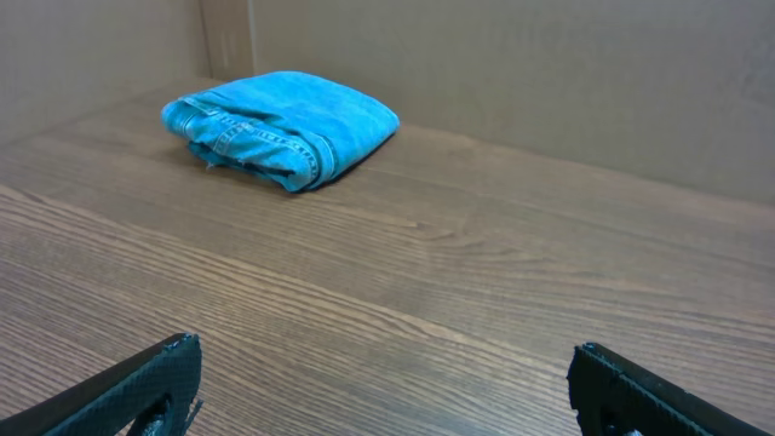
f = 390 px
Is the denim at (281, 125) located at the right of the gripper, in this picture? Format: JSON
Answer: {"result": false}
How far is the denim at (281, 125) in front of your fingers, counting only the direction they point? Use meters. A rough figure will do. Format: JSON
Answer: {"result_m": 0.36}
